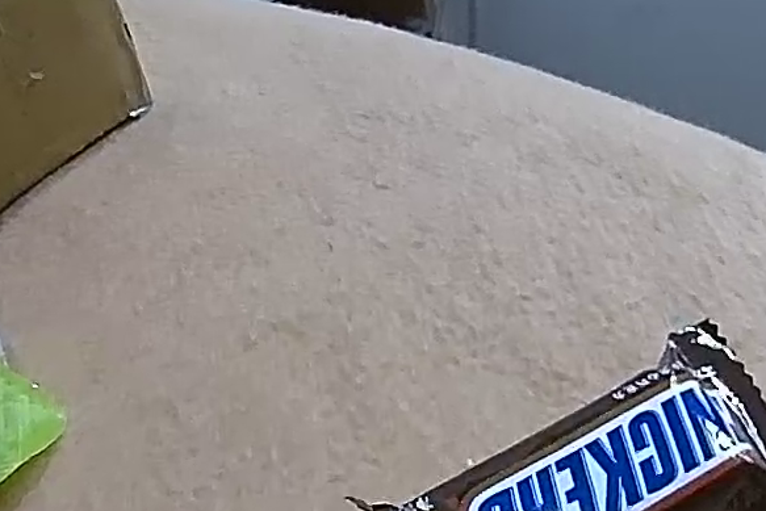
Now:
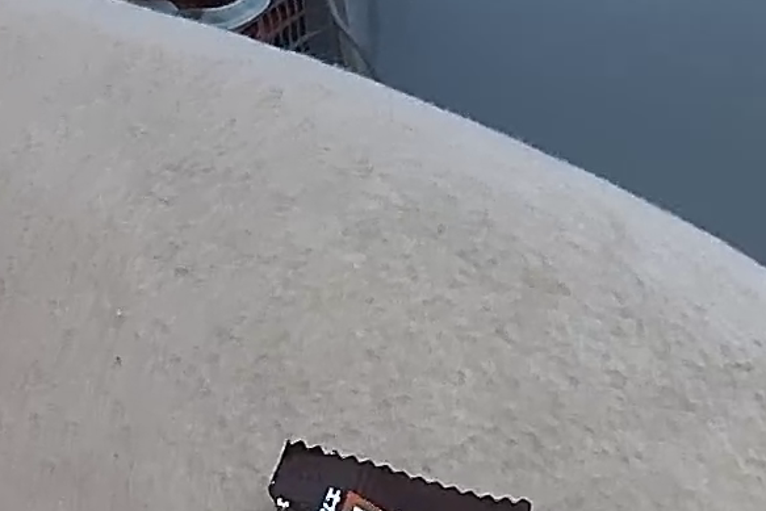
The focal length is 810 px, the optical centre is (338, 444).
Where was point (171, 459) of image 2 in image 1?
[386, 314]
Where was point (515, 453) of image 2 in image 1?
[681, 308]
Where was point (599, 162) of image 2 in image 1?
hidden
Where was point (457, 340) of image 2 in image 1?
[623, 231]
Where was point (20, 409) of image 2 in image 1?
[238, 284]
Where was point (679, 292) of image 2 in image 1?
out of view
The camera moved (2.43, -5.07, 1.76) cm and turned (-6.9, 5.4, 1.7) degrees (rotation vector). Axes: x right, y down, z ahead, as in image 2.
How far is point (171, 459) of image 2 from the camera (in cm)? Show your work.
In image 1: (386, 314)
Lens distortion: small
Without the rotation = (386, 314) rotated by (6.9, -5.4, -1.7) degrees = (304, 211)
Parallax in y = 211 − 459 = -248 px
Pixels from centre = 211 − 444 = -233 px
Depth = (focal length × move down − pixels from centre × move ahead) / parallax = (810 × (-5.07) − (-233) × 1.76) / (-248) = (-4106.7 − (-410.08)) / (-248) = -3696.62 / (-248) = 14.9 cm
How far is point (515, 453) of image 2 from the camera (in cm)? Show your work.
In image 1: (681, 308)
Lens distortion: too large to triangulate
Depth ≈ 14.0 cm
